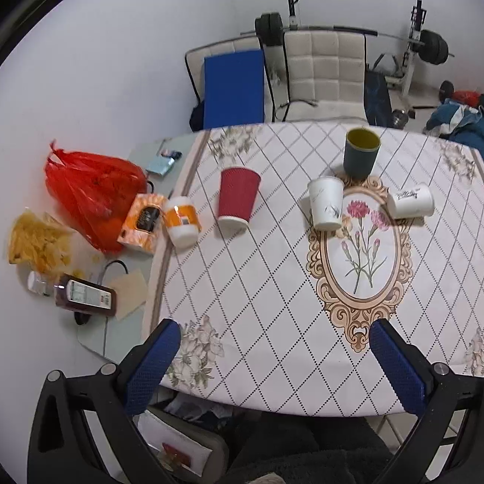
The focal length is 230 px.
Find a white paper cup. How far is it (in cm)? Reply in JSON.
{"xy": [325, 190], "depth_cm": 41.8}
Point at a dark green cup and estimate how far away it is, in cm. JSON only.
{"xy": [362, 143], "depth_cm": 42.8}
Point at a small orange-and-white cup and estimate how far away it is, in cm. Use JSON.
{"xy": [182, 224], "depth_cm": 44.6}
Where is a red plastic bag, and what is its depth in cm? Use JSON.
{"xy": [97, 188], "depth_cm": 43.3}
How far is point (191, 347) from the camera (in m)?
0.423
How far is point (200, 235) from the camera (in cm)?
50.5
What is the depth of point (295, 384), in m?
0.372
